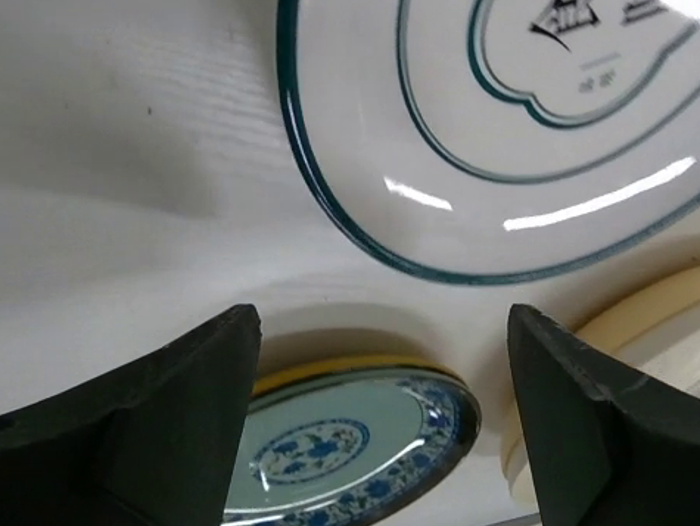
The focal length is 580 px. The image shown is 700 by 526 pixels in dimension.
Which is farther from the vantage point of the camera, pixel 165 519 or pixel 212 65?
pixel 212 65

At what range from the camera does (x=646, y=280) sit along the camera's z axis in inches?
10.41

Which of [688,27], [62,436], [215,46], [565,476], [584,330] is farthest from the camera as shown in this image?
[584,330]

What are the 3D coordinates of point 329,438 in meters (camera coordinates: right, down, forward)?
(-0.009, 0.077, 0.256)

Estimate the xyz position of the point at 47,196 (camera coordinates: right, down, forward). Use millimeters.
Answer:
(-70, -16, 141)

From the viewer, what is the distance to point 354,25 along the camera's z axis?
13.1 cm

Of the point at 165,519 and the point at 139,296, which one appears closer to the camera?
the point at 165,519

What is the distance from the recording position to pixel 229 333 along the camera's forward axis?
0.127 metres

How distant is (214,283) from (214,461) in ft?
0.232

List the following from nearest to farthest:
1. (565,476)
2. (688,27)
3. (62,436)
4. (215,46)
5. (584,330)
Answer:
1. (62,436)
2. (565,476)
3. (215,46)
4. (688,27)
5. (584,330)

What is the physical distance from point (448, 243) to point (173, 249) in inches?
3.49

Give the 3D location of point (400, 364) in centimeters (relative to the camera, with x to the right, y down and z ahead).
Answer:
(1.9, 3.7, 21.2)

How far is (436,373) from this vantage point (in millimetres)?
225

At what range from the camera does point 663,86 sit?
173 mm

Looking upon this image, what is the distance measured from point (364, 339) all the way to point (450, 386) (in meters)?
0.042

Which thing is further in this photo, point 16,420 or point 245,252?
point 245,252

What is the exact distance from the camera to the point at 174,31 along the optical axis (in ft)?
0.398

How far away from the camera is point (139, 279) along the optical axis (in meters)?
0.168

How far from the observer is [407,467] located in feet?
0.960

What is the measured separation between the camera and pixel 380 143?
0.157 meters

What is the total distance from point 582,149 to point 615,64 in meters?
0.031

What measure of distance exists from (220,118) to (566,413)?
3.94 inches

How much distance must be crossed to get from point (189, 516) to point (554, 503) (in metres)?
0.065
